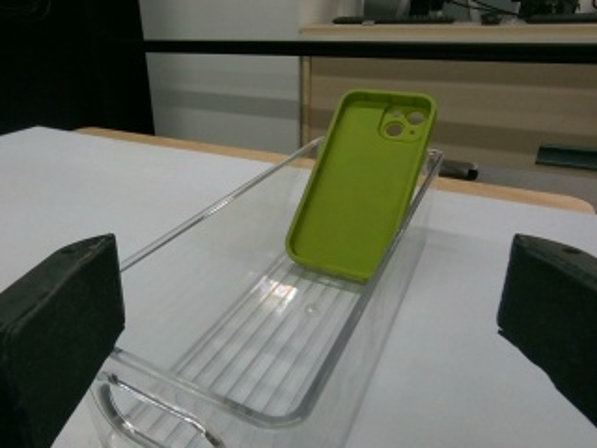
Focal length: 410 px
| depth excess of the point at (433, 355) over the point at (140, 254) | 49 millimeters |
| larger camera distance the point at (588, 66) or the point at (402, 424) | the point at (588, 66) |
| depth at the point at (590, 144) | 1246 millimeters |
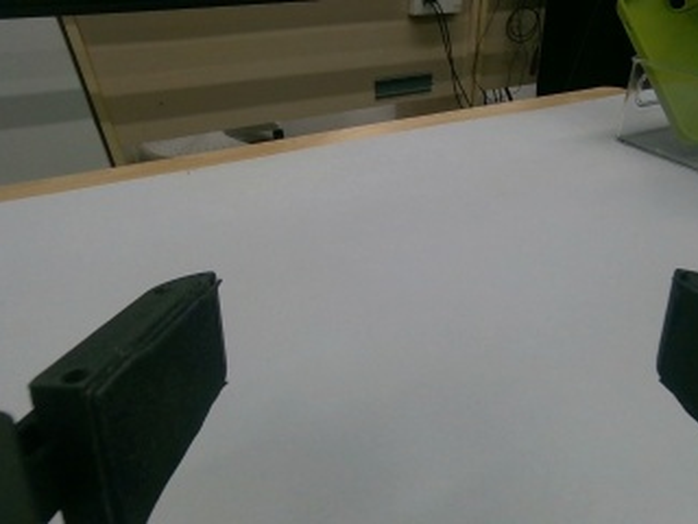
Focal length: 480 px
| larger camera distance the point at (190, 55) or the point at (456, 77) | the point at (456, 77) |
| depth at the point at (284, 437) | 183 millimeters |
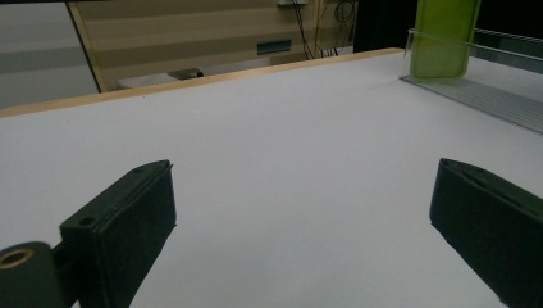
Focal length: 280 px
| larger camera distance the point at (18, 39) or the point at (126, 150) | the point at (18, 39) |
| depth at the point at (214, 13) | 1339 millimeters |
